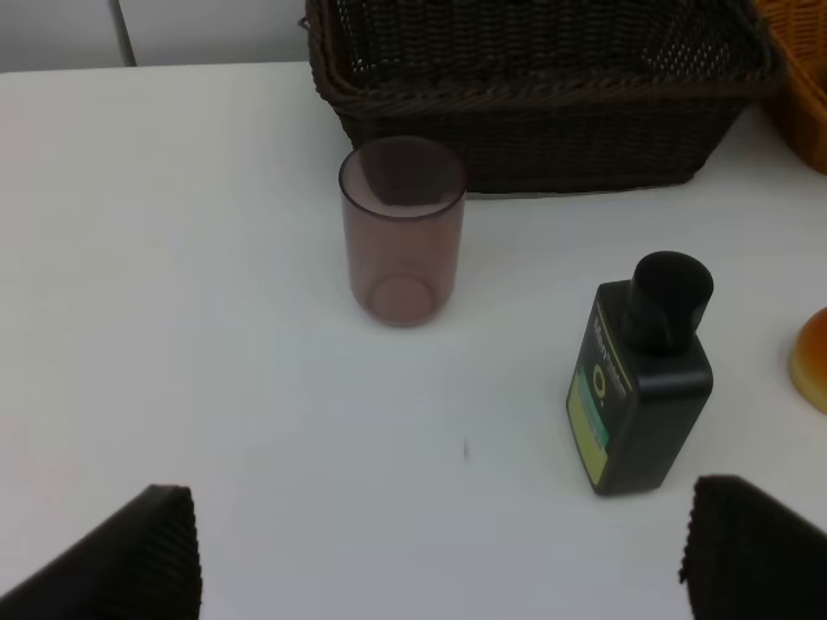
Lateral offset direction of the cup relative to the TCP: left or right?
left
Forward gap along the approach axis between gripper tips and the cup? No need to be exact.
285 millimeters
